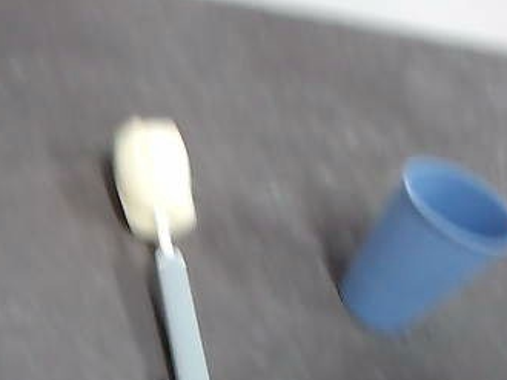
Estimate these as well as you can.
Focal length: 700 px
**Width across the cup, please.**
6.9 centimetres

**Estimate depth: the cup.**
45.9 centimetres

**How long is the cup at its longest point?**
12.1 centimetres

